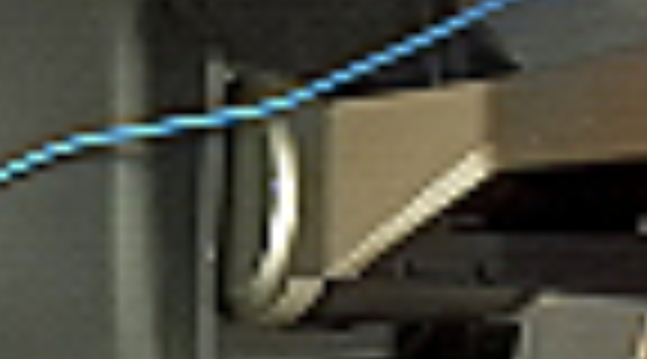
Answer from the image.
> Is pixel (633,354) in excess of 0.3 m from the lens?
[A] Yes
[B] No
A
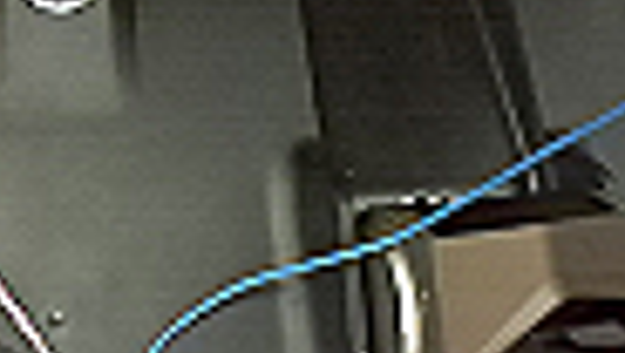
> Is pixel (125,329) in excess of 0.3 m from the lens?
[A] Yes
[B] No
A
